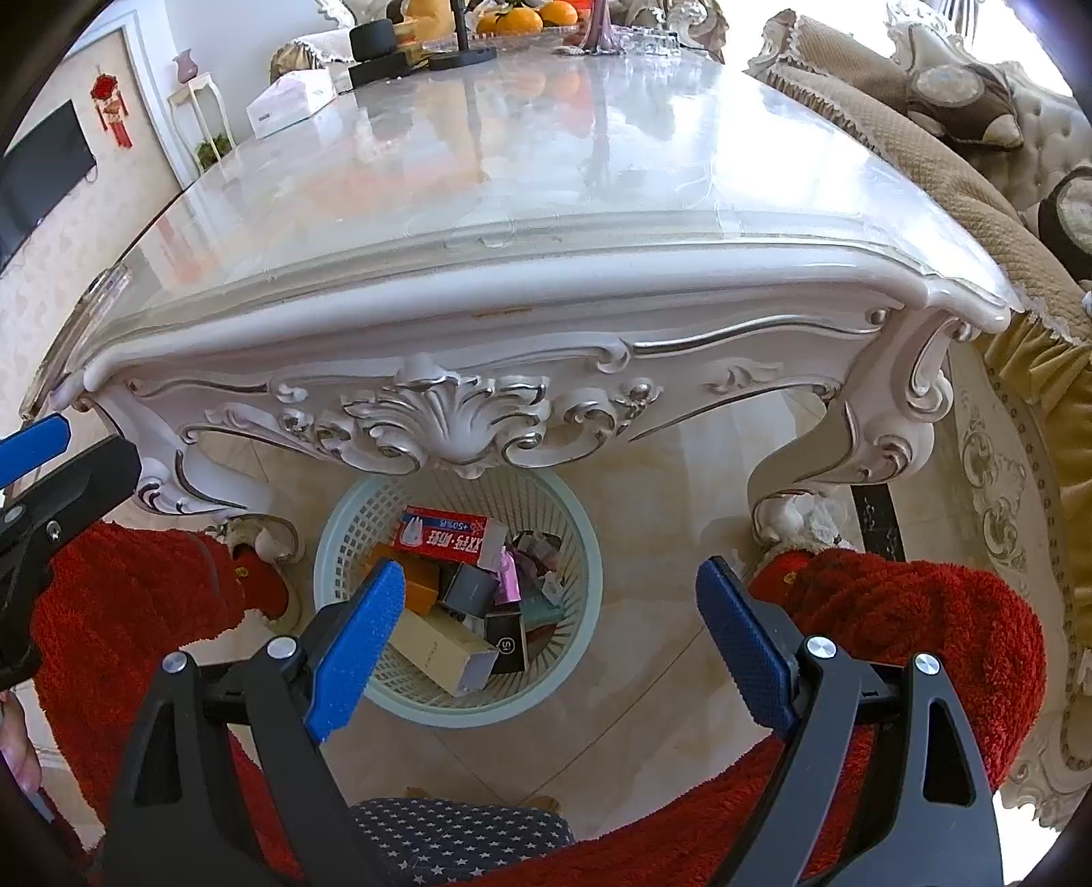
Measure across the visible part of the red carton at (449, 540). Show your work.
Real size ≈ 4.5 cm
Edges: (445, 560), (456, 512)
Apparent size = sqrt((456 - 445)^2 + (560 - 512)^2) = 49 px
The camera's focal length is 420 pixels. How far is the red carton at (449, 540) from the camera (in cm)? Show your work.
Distance from the camera = focal length * real size / apparent size = 420 * 4.5 / 49 = 38.6 cm
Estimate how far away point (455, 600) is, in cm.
32.9
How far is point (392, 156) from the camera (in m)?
0.180
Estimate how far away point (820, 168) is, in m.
0.166
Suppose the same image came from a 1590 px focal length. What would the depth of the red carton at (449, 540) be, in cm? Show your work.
Distance from the camera = focal length * real size / apparent size = 1590 * 4.5 / 49 = 146.0 cm
